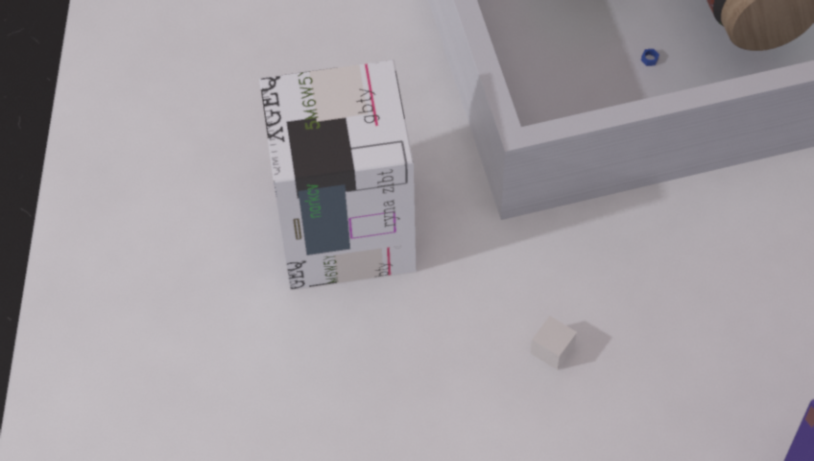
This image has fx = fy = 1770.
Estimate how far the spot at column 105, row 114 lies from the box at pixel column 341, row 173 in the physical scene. About 22.3cm.
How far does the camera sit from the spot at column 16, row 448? The spot at column 16, row 448 sits about 96.0cm away.
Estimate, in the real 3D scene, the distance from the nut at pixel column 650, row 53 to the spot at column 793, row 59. About 8.7cm.
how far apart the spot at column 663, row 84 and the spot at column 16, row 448 ~43.5cm
